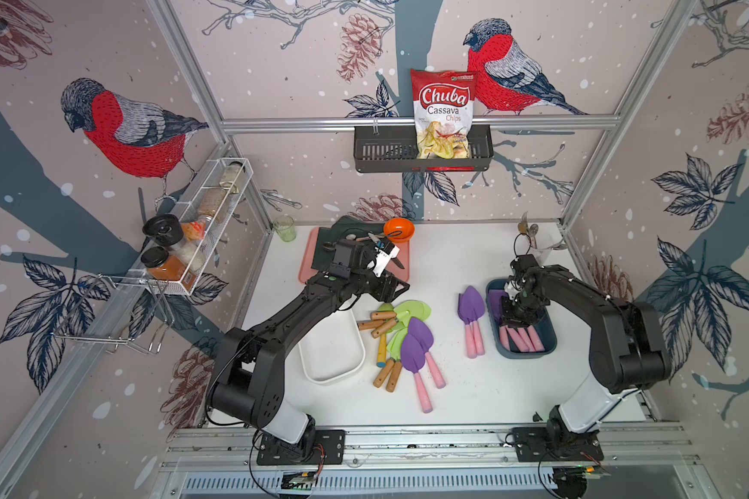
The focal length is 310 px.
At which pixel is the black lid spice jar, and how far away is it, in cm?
(165, 229), 62.9 cm
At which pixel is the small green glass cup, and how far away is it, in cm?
(284, 224), 118.0 cm
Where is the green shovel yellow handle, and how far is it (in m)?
(380, 361), 0.849 m
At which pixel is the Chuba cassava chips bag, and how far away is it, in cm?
(442, 101), 83.3 cm
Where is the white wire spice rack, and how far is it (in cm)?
(179, 269), 64.2 cm
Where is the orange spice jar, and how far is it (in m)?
(160, 264), 0.602 m
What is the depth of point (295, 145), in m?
1.042
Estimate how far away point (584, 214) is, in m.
1.188
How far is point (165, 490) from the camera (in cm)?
70.5
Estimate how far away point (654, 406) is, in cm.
84.9
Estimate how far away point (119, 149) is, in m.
0.645
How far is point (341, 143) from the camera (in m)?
1.039
